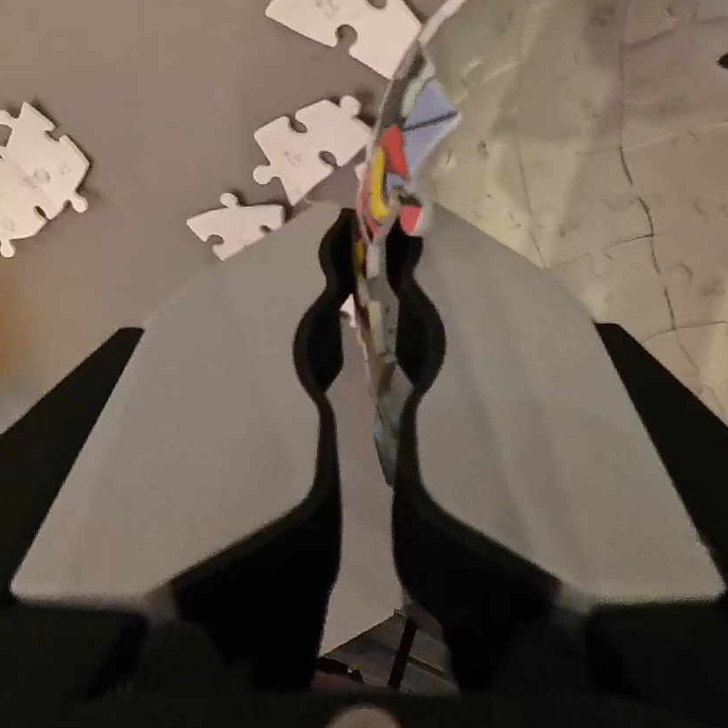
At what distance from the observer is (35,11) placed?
187mm

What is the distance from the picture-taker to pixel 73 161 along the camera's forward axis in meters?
0.230

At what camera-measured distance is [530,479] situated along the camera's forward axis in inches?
2.99

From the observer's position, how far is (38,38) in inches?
7.65

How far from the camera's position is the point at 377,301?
0.113 meters

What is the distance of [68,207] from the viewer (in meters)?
0.254

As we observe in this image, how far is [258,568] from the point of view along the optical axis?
0.232ft

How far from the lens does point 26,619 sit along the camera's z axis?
0.215 ft

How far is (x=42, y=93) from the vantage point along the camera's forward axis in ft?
0.697
